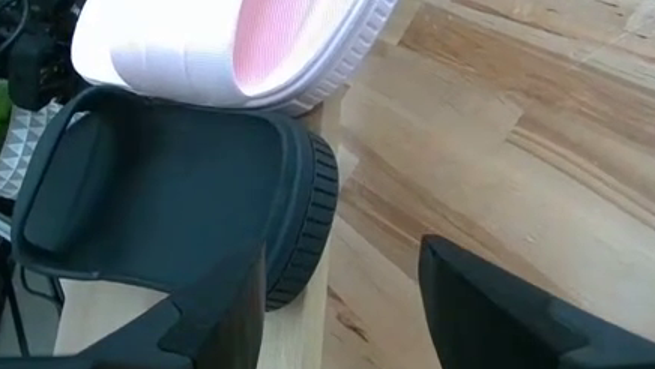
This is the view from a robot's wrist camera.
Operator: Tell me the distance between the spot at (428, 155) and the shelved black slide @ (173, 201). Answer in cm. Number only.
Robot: 19
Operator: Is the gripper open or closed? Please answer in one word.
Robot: Open
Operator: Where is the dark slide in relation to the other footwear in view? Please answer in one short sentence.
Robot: The dark slide is next to the white slide.
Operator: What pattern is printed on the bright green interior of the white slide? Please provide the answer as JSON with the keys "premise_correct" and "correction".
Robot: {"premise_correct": false, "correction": "The visible interior of the white slide is pink, not bright green."}
